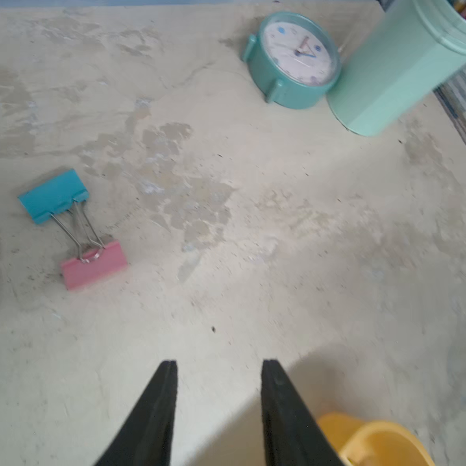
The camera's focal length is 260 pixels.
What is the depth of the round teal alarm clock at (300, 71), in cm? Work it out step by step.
True span: about 11.2 cm
Edges: (259, 29), (323, 94)
Span in pixels = sqrt((323 - 259)^2 + (94 - 29)^2) = 91 px
Distance = focal length * true span / span in pixels = 260 * 11.2 / 91 = 32.0 cm
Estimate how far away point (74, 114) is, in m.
0.278
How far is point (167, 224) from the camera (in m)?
0.272
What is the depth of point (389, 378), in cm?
29.2
